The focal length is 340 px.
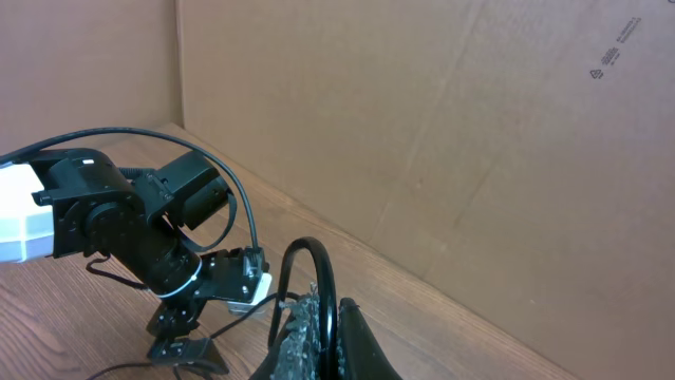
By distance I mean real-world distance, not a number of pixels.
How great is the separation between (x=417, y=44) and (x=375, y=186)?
299 mm

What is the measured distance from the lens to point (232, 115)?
0.90 m

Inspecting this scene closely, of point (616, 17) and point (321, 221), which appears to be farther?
point (321, 221)

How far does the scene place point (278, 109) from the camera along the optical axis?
0.80 m

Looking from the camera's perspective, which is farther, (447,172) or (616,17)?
(447,172)

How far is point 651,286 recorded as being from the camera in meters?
0.54

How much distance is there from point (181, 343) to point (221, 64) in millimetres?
690

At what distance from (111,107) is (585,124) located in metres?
1.04

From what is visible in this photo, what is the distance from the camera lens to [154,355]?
0.35 meters

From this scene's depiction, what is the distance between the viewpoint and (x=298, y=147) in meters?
0.82

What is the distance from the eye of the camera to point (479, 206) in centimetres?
63.6

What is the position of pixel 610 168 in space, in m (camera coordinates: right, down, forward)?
(0.396, -0.032, 0.496)

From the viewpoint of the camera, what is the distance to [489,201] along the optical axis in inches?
24.42

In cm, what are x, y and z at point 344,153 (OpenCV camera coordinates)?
(1.6, -8.0, 75.2)

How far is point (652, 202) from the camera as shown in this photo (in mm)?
487

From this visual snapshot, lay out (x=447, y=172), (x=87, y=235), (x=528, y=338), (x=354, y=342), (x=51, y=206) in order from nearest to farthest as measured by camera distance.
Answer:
(x=354, y=342) < (x=51, y=206) < (x=87, y=235) < (x=447, y=172) < (x=528, y=338)

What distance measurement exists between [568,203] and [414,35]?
0.37 metres
